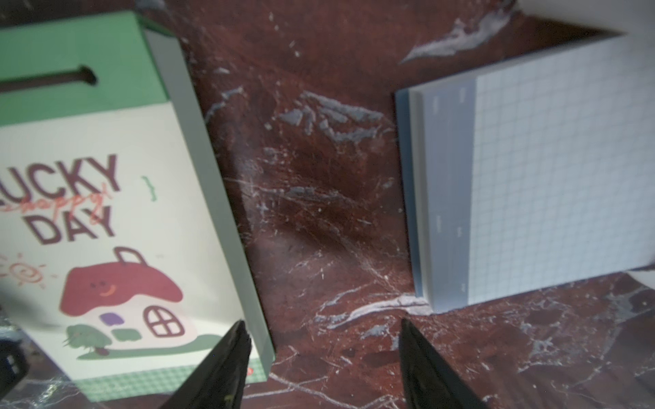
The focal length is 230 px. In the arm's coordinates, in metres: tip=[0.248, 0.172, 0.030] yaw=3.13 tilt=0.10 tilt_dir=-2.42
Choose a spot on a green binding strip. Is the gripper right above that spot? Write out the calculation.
Green binding strip: at (101, 41)
Where the gripper would land: (320, 291)
Offset right in the image ≈ -0.055 m
Offset up in the image ≈ 0.094 m
Image right, in the arm's axes = (cos(yaw), sin(yaw)) = (cos(3.13), sin(3.13)) = (-1.000, 0.012)
Image up, in the arm's axes = (-sin(yaw), cos(yaw)) = (-0.012, -1.000)
Move = offset right × image right + offset up × image up = -0.055 × (-1.000, 0.012) + 0.094 × (-0.012, -1.000) = (0.054, -0.095) m
Target = tip + move = (0.248, 0.172) + (0.054, -0.095) = (0.302, 0.077) m
Length of the move = √(0.054² + (-0.095)²) = 0.109 m
Lined up (within 0.02 m)? 0.109 ≥ 0.02, so no
